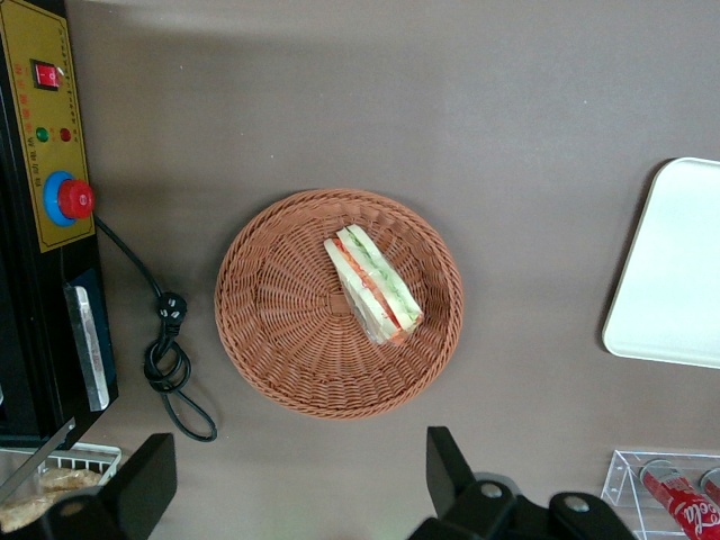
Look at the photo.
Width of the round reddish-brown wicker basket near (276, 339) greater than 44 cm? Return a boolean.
false

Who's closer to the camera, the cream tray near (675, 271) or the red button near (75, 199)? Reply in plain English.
The nearer to the camera, of the cream tray near (675, 271) and the red button near (75, 199), is the red button.

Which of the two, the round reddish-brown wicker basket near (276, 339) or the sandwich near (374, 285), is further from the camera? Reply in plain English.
In this photo, of the round reddish-brown wicker basket near (276, 339) and the sandwich near (374, 285), the more distant one is the round reddish-brown wicker basket.

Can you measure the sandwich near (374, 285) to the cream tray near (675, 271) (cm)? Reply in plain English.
In the real scene, the sandwich near (374, 285) and the cream tray near (675, 271) are separated by 40.7 cm, point to point.

